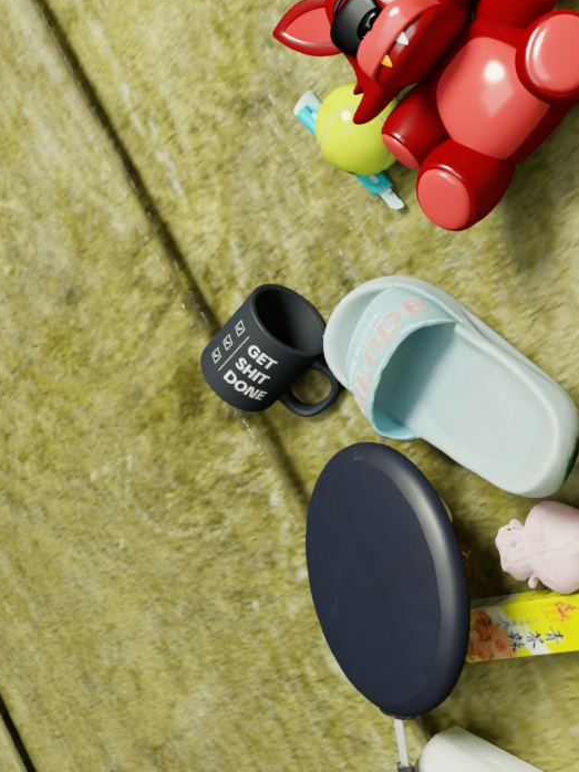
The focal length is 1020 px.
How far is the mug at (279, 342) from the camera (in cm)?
80.7
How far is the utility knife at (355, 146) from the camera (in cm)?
76.3
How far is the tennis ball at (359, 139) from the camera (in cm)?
72.3
